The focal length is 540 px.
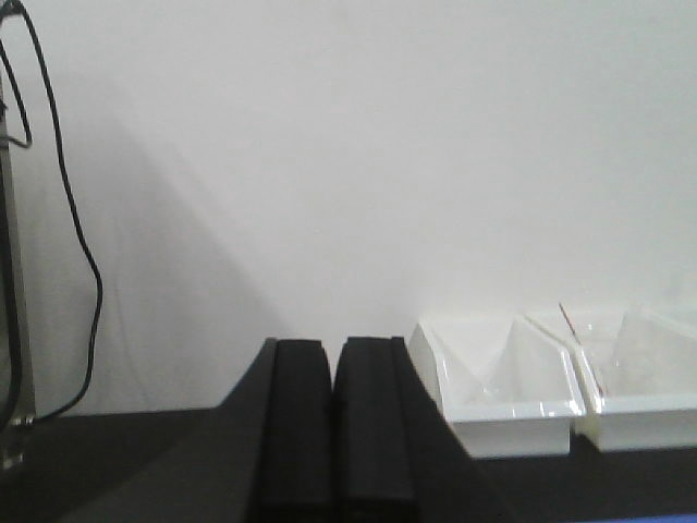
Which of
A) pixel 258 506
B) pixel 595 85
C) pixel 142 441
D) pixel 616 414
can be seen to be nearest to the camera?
pixel 258 506

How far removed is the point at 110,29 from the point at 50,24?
0.09 m

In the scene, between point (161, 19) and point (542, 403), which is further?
point (161, 19)

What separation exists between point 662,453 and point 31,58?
3.256 feet

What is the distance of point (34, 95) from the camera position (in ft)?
2.69

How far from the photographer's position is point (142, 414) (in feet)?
2.74

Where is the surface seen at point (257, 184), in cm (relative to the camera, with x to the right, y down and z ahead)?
(-12.1, -8.4, 82.1)

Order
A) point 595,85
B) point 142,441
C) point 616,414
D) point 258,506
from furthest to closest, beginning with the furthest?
point 595,85 → point 142,441 → point 616,414 → point 258,506

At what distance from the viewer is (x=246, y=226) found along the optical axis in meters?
0.83

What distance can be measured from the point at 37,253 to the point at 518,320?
74.2 centimetres

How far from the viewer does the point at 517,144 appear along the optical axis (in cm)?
80.5

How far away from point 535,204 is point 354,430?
0.79m

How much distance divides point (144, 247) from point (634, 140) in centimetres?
75.2

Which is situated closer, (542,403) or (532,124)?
(542,403)

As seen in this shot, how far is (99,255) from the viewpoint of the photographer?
0.83 metres

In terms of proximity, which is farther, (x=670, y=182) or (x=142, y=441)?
(x=670, y=182)

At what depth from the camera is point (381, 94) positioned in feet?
2.64

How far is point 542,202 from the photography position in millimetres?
812

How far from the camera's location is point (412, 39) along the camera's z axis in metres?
0.80

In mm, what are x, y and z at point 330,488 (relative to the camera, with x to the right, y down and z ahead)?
(-1, 34, 74)

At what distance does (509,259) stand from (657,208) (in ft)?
0.75

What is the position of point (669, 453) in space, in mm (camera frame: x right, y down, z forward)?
(368, 237, 601)

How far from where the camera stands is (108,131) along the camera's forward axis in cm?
81.9
